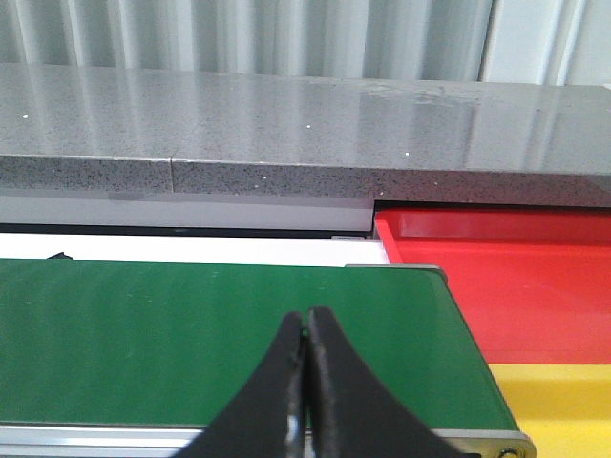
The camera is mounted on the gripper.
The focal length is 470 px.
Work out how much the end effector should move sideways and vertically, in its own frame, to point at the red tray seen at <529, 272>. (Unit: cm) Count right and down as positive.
(+22.8, +15.3)
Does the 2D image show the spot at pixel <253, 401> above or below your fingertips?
below
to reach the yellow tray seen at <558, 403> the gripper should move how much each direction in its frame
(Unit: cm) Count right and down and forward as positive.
(+16.6, +15.5, +15.6)
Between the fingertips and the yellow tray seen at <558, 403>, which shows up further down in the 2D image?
the yellow tray seen at <558, 403>
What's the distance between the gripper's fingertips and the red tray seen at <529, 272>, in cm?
43.9
